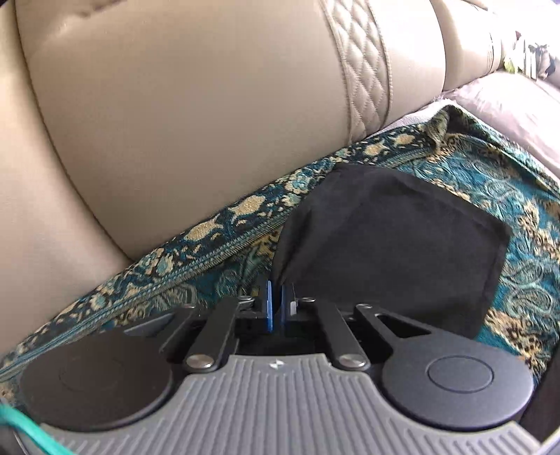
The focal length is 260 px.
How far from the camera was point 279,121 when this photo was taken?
0.876 ft

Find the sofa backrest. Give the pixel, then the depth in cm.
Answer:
(196, 123), 22.8 cm

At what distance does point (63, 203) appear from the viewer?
0.193 m

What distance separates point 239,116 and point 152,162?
3.84 inches

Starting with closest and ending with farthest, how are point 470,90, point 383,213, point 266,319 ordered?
1. point 266,319
2. point 383,213
3. point 470,90

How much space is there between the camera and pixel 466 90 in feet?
1.452

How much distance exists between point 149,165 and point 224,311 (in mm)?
195

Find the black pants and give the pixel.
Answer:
(396, 252)

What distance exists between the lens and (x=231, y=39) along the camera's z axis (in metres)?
0.201

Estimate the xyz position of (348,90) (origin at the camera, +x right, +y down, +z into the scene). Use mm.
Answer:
(88, -165, 286)

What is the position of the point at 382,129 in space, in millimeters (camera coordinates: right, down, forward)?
(145, -130, 325)

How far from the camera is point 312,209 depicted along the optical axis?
0.672 feet

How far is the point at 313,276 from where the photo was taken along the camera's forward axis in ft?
0.533

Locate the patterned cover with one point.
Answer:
[518, 280]

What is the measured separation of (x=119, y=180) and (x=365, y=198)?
0.229m

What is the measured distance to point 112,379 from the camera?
0.043 m

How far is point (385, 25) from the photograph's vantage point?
0.853 feet

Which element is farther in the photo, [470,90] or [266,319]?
[470,90]

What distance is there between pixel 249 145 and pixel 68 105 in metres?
0.192

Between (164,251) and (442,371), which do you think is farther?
(164,251)
